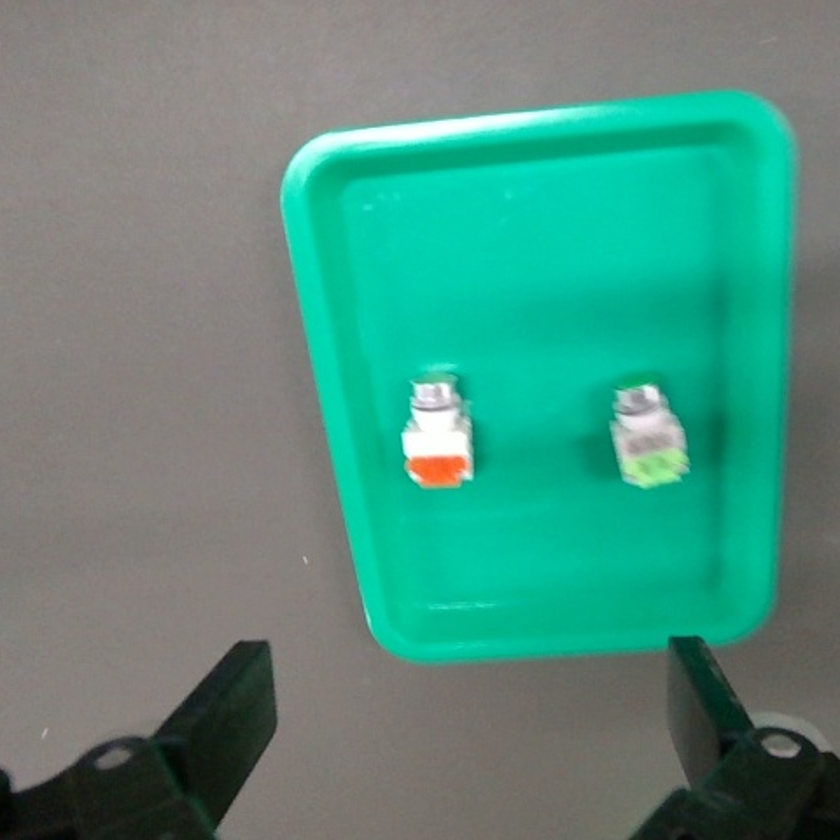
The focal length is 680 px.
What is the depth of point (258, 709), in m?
0.142
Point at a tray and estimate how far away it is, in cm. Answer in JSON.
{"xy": [536, 123], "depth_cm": 34.1}
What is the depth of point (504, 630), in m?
0.459
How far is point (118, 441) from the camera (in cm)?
43.7
